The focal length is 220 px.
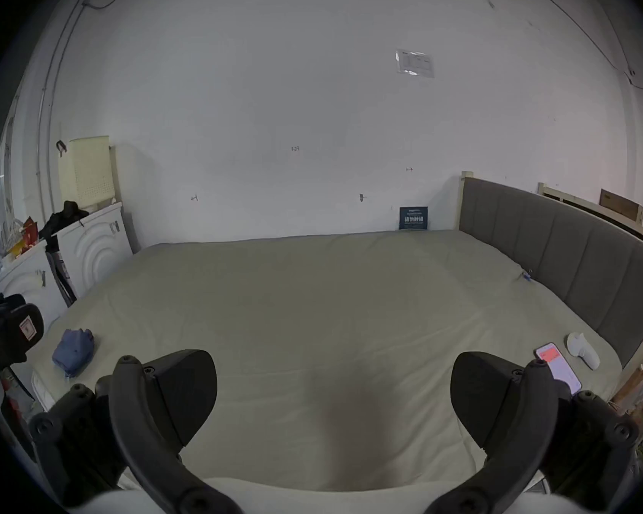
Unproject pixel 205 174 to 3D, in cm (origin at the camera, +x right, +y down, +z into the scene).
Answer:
(-67.1, -46.1, 107.3)

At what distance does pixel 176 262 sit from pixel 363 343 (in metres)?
0.954

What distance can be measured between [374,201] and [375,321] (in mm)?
790

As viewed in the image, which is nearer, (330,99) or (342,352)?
(342,352)

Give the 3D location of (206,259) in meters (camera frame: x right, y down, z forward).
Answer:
(-0.549, 0.014, 0.949)

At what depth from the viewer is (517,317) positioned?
1.340 ft

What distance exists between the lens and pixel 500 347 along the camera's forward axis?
1.177ft

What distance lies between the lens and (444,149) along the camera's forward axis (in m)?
0.990

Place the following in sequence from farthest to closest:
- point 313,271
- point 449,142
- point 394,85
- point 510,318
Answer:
point 449,142 > point 394,85 > point 313,271 > point 510,318

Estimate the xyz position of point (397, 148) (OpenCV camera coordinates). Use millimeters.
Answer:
(397, -581, 1007)

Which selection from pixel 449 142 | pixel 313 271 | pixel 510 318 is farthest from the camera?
pixel 449 142

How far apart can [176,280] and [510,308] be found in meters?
1.181

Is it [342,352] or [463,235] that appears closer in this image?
[342,352]

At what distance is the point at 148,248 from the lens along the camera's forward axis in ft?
3.839

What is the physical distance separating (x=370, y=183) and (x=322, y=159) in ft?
0.957

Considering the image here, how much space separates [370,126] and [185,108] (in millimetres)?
1069

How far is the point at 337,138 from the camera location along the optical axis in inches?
39.26

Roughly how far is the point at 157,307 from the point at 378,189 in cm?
114.7

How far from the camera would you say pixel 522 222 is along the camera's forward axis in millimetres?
572

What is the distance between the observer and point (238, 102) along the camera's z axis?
2.971 ft

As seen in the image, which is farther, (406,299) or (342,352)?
(406,299)

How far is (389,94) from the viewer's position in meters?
0.880

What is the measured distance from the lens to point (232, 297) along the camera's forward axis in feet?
2.150
